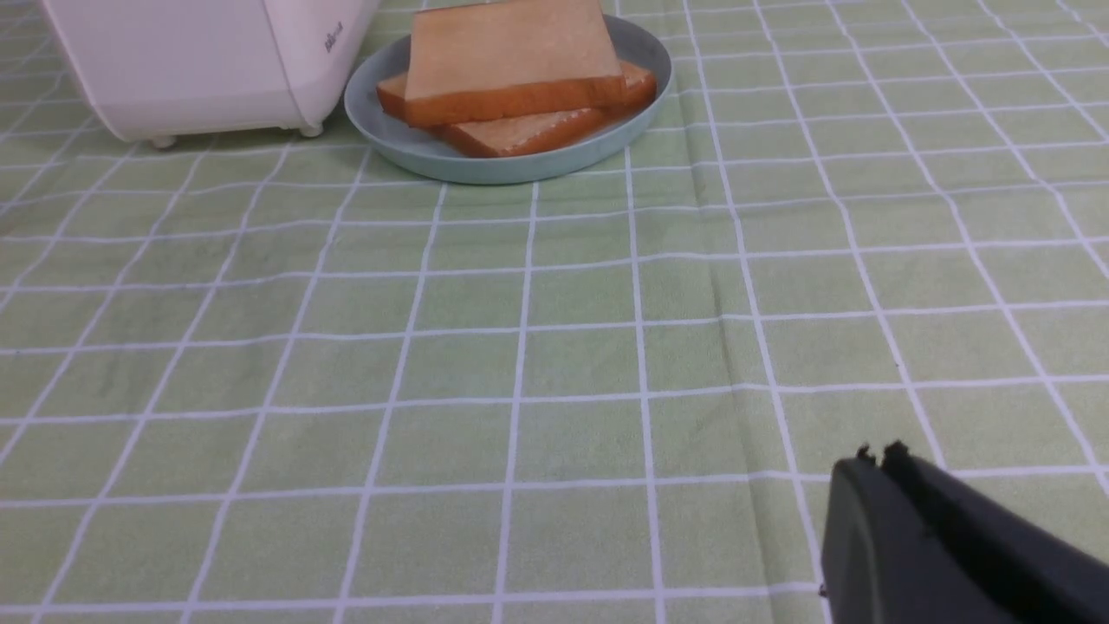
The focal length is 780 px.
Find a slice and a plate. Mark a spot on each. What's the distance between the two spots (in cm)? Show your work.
Slice: at (514, 59), depth ~ 44.0 cm
Plate: at (413, 150), depth ~ 43.3 cm
Difference in the image plane ~ 7.6 cm
Depth difference = 44.0 - 43.3 = 0.7 cm
Straight-line distance = sqrt(difference in the image plane**2 + depth difference**2) = sqrt(7.6**2 + 0.7**2) = 7.6 cm
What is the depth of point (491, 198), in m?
0.402
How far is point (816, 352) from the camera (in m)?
0.303
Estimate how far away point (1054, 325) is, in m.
0.303
